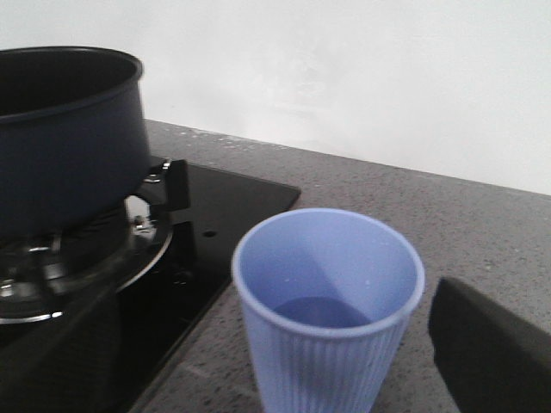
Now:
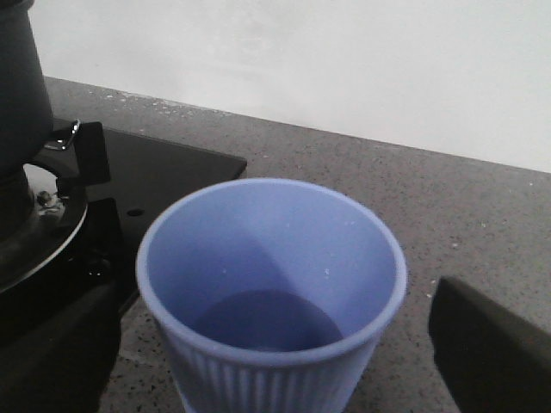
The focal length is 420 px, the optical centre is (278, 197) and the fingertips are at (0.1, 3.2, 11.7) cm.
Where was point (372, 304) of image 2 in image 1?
[399, 306]
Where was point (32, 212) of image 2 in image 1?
[130, 232]
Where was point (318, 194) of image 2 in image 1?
[360, 220]
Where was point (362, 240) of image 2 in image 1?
[393, 257]
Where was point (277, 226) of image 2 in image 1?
[328, 246]
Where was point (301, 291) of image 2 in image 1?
[347, 298]
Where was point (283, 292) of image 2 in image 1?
[333, 299]
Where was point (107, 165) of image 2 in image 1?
[188, 194]
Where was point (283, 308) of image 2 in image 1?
[333, 311]
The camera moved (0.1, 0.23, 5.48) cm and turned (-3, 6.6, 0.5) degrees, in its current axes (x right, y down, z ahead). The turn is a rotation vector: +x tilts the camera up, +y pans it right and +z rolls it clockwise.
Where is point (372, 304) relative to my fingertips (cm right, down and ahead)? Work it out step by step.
In image 1: (399, 306)
Lens distortion: small
With the camera's turn undone = (399, 306) rotated by (3, -6.6, -0.5) degrees = (348, 280)
Shift in x = 348 - 372 = -24 px
Pixels from centre = 348 - 278 = 70 px
Depth = (focal length · move right - pixels from centre · move ahead) / shift = (420 · 0.1 - 70 · 5.48) / (-24) = (42 - 383.6) / (-24) = -341.6 / (-24) = 14.2 cm
Right of the camera = (x - centre x) · depth / focal length = (372 - 278) · 14.2 / 420 = 3.2 cm
Down from the camera = (y - centre y) · depth / focal length = (304 - 197) · 14.2 / 420 = 3.6 cm
From the fingertips = (right, down, depth) - fingertips = (3.2, 3.6, 14.2) - (0.1, 3.2, 11.7) = (3.1, 0.4, 2.5) cm
Between the fingers? no
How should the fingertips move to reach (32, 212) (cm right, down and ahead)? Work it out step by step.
In image 1: (130, 232)
Lens distortion: small
With the camera's turn undone = (130, 232) rotated by (3, -6.6, -0.5) degrees = (74, 213)
Shift in x = 74 - 32 = 42 px
Pixels from centre = 74 - 278 = -204 px
Depth = (focal length · move right - pixels from centre · move ahead) / shift = (420 · 0.1 - (-204) · 5.48) / 42 = (42 - (-1117.92)) / 42 = 1159.92 / 42 = 27.6 cm
Right of the camera ≈ -16.0 cm
Down from the camera ≈ 0.9 cm
From the fingertips = (right, down, depth) - fingertips = (-16.0, 0.9, 27.6) - (0.1, 3.2, 11.7) = (-16.1, -2.3, 15.9) cm
Between the fingers? no
